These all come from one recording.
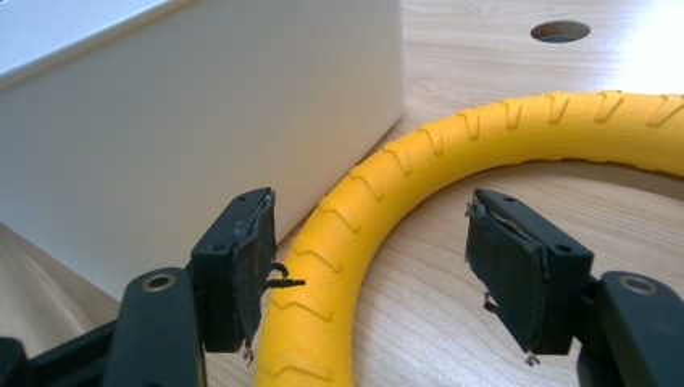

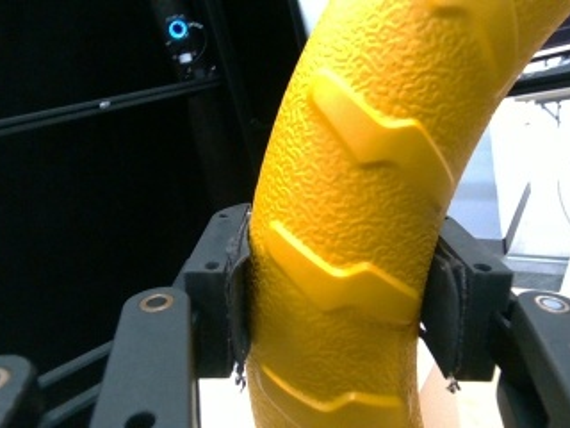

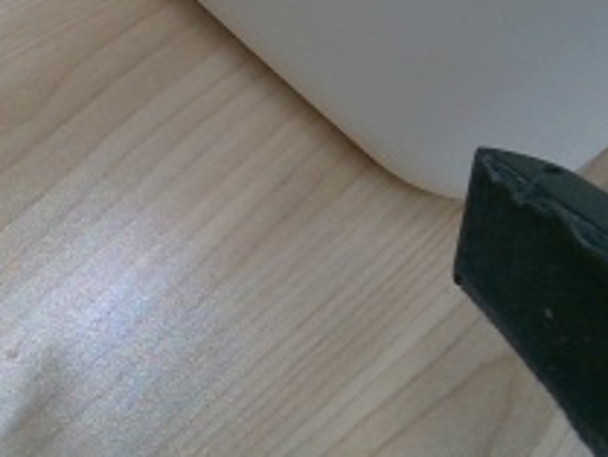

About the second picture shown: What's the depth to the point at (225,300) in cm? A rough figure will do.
around 7 centimeters
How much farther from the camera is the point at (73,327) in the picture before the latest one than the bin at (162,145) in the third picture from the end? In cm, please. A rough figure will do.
109 centimeters
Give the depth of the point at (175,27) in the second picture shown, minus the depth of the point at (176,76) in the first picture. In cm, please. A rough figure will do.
125 centimeters
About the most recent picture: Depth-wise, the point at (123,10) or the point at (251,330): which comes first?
the point at (251,330)
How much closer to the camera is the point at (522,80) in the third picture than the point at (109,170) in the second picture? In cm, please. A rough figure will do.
114 centimeters
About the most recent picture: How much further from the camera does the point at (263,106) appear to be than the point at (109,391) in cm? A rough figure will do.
around 4 centimeters
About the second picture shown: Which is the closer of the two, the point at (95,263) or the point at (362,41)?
the point at (362,41)
